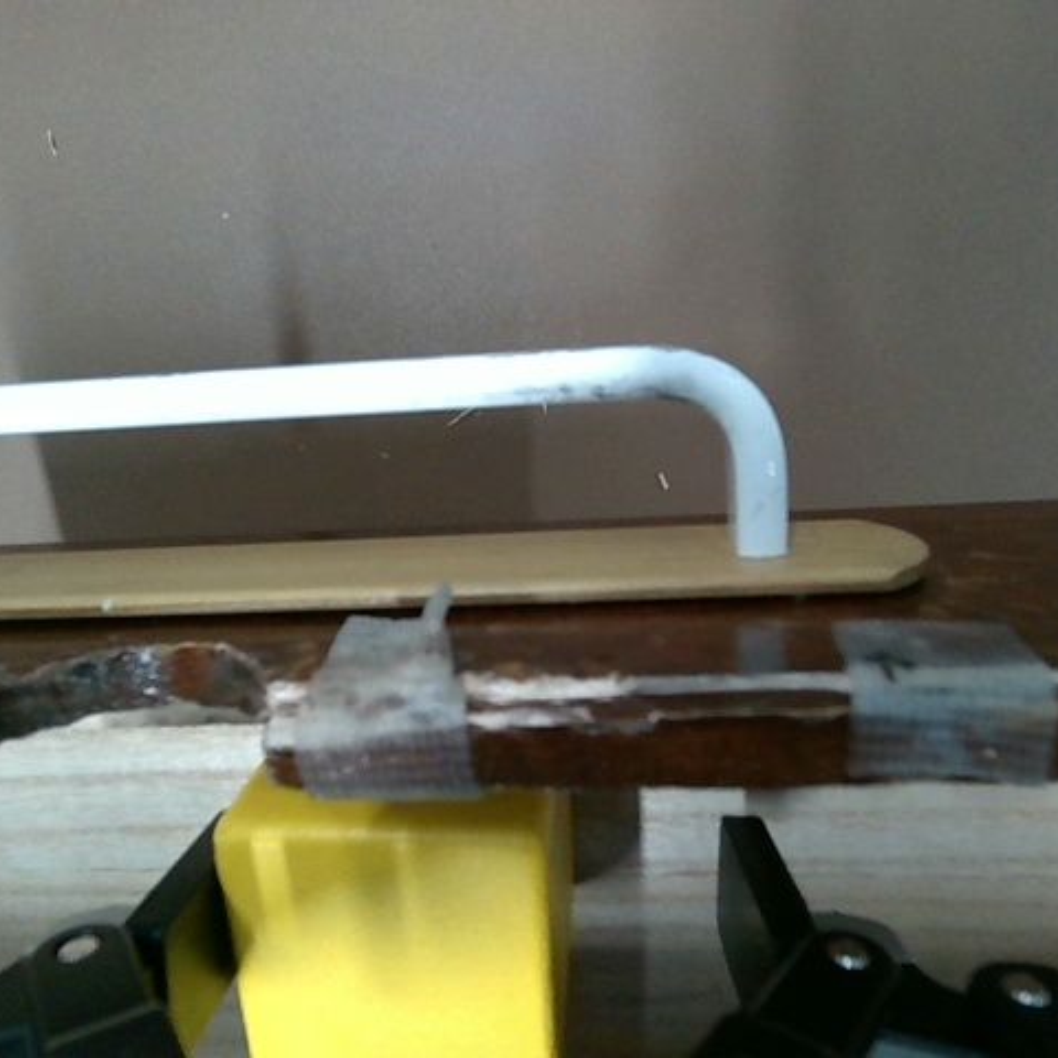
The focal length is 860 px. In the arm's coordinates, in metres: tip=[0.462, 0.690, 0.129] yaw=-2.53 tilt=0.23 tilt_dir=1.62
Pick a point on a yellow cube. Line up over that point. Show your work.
Yellow cube: pixel (397, 926)
Spot straight below the gripper: (498, 842)
Error right in the picture ≈ -0.009 m
Error up in the picture ≈ 0.012 m (measured in the arm's xy plane; from this camera angle, the point appears below the landing spot)
Picture right, in the arm's axes = (cos(yaw), sin(yaw)) = (cos(-2.53), sin(-2.53)) = (-0.819, -0.574)
Picture up, in the arm's axes = (-sin(yaw), cos(yaw)) = (0.574, -0.819)
Move = error right × picture right + error up × picture up = -0.009 × (-0.819, -0.574) + 0.012 × (0.574, -0.819) = (0.014, -0.005) m
Goal = tip + move = (0.462, 0.690) + (0.014, -0.005) = (0.476, 0.685) m
Length of the move = √(0.014² + (-0.005)²) = 0.015 m
Lined up before the move (within 0.02 m)? 0.015 < 0.02, so yes
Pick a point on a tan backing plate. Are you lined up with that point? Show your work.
Tan backing plate: pixel (397, 569)
Spot straight below the gripper: (498, 842)
Error right in the picture ≈ -0.010 m
Error up in the picture ≈ 0.063 m
Picture right, in the arm's axes = (cos(yaw), sin(yaw)) = (cos(-2.53), sin(-2.53)) = (-0.819, -0.574)
Picture up, in the arm's axes = (-sin(yaw), cos(yaw)) = (0.574, -0.819)
Move = error right × picture right + error up × picture up = -0.010 × (-0.819, -0.574) + 0.063 × (0.574, -0.819) = (0.044, -0.046) m
Goal = tip + move = (0.462, 0.690) + (0.044, -0.046) = (0.506, 0.644) m
Length of the move = √(0.044² + (-0.046)²) = 0.064 m
Lined up (within 0.02 m)? 0.064 ≥ 0.02, so no
